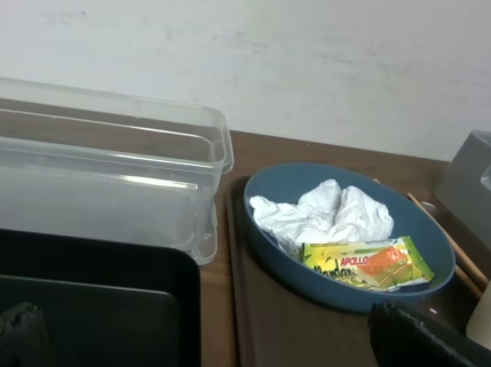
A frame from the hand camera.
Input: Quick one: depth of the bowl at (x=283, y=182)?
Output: 43.4 cm
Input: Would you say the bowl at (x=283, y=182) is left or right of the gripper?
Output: right
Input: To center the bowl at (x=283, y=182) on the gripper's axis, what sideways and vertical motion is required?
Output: right by 9.0 cm, then down by 11.1 cm
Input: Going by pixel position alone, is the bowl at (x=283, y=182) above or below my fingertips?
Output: above
